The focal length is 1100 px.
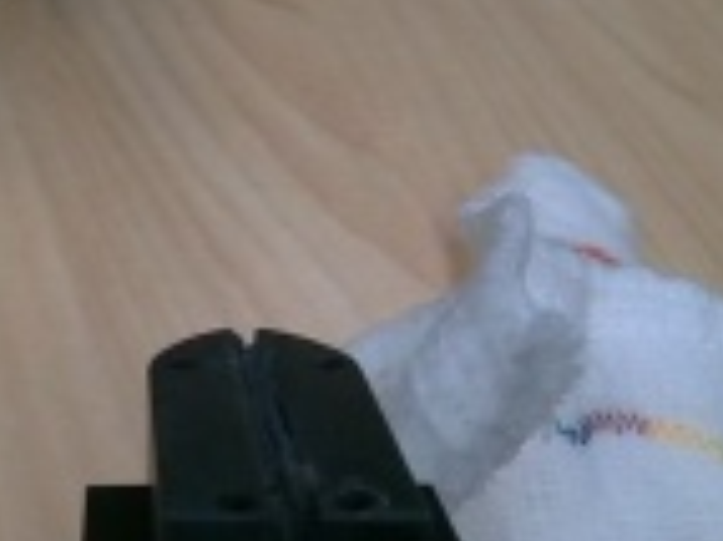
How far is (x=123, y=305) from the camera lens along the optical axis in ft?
0.741

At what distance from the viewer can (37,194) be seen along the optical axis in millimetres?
238

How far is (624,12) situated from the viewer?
13.32 inches

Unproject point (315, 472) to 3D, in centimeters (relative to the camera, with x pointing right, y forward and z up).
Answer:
(-0.3, 8.0, -1.5)

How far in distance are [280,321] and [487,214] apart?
2.16 inches

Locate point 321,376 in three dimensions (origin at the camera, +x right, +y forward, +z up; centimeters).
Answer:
(-0.4, 9.6, -0.9)

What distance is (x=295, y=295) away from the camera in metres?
0.241

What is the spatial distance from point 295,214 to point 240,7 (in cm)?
7.3

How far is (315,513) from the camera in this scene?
0.075 meters

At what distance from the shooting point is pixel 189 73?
0.276 metres

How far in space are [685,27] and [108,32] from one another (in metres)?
0.167

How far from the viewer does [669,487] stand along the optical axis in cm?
20.3

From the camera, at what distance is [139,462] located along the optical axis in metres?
0.204

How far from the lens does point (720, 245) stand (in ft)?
0.940

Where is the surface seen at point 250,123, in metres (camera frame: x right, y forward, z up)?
(-0.028, 0.269, 0.035)
